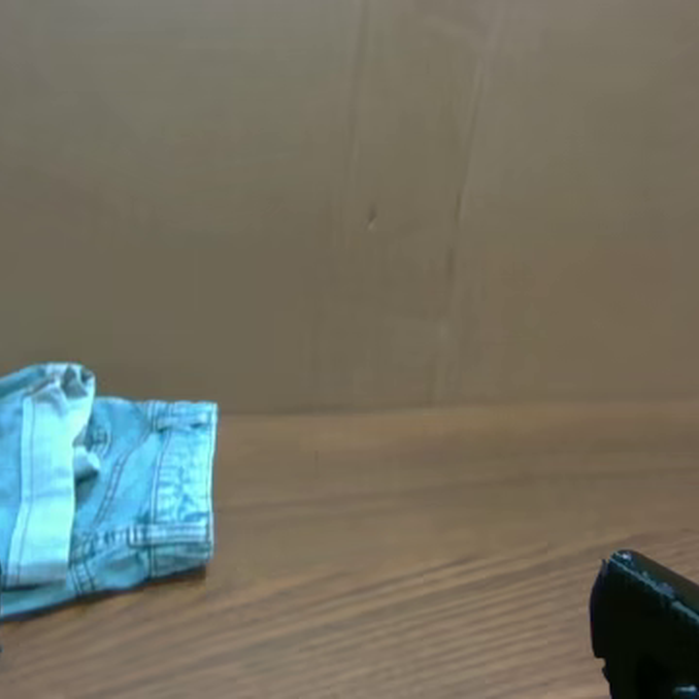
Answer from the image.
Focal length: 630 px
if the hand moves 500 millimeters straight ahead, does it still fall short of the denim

No.

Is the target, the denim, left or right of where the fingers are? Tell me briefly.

Going by the photo, left.

